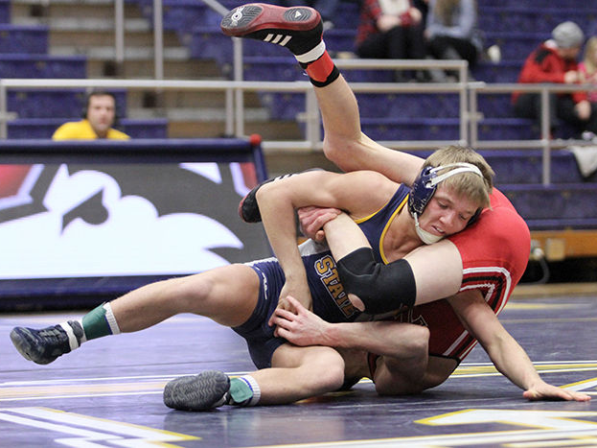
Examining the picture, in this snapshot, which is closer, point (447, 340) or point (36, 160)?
point (447, 340)

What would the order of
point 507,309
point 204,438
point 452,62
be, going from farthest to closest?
point 452,62
point 507,309
point 204,438

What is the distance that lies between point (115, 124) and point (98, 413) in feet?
27.3

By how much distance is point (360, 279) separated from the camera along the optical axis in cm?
547

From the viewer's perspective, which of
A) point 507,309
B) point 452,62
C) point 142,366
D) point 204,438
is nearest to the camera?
point 204,438

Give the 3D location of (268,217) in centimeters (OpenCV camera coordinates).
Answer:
(-9, -2, 605)

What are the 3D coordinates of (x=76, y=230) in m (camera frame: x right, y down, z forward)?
(-1.28, 0.04, 11.55)

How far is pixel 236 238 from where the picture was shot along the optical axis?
11887 millimetres

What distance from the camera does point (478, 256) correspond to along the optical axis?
18.4 ft

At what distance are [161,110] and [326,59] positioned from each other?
398 inches

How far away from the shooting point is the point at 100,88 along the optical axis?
14.9m

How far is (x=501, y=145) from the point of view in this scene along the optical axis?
47.2 ft

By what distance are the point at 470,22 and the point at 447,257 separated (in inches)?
439

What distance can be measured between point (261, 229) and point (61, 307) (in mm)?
1278

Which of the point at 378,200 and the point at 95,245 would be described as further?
the point at 95,245

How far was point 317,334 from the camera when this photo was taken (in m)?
5.74

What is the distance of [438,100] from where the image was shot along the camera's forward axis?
53.3 ft

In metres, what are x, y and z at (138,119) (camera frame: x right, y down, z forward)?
(-1.24, -0.81, 15.58)

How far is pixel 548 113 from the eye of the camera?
49.5 ft

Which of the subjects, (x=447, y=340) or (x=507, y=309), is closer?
(x=447, y=340)

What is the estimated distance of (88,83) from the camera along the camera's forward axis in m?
12.7

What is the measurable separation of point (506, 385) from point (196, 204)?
19.5 feet

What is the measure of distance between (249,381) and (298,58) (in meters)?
1.18
